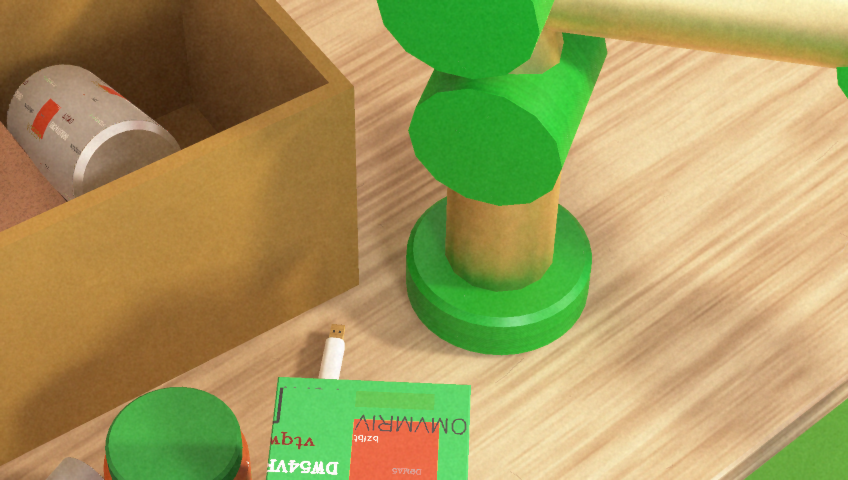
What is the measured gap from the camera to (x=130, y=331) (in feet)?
3.347

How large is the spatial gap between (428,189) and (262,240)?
170 millimetres

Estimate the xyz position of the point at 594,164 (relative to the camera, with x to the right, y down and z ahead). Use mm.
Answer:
(111, -49, 1188)

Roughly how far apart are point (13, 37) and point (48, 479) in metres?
0.271

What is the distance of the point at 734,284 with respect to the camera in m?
1.124

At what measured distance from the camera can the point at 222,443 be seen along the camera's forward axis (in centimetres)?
93.0

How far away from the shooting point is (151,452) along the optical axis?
92.6cm

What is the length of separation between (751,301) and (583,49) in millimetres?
225

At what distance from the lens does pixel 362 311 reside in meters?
1.107

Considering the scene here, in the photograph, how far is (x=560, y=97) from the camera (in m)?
0.955

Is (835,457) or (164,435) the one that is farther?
(835,457)

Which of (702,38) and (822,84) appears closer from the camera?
(702,38)

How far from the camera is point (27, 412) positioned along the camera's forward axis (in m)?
1.015

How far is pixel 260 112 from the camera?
111.0 centimetres

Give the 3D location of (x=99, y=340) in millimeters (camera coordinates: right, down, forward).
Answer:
(-179, 55, 1009)

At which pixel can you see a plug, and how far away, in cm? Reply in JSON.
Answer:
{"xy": [333, 353], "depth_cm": 107.0}

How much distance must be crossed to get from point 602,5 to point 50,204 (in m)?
0.341

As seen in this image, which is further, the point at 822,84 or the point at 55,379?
the point at 822,84
